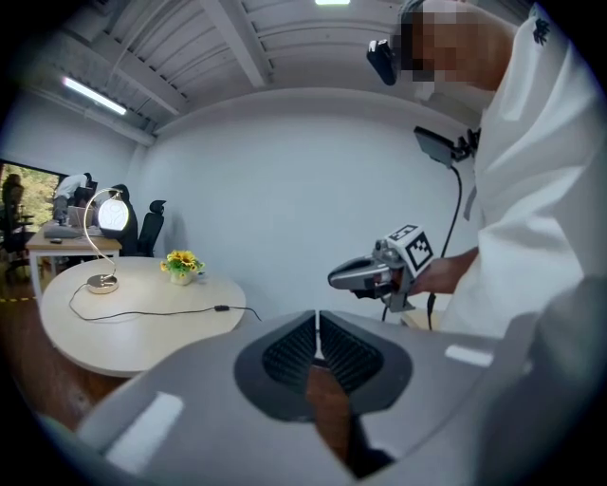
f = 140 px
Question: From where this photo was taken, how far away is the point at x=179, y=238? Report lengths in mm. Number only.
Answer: 1365

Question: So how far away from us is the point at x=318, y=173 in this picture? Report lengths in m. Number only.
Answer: 1.127

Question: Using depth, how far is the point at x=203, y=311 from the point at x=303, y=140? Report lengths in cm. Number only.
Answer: 143.9

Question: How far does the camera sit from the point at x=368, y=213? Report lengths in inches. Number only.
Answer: 41.6

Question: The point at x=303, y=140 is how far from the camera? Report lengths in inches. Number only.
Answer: 45.6

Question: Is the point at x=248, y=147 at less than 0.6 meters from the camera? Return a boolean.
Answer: False

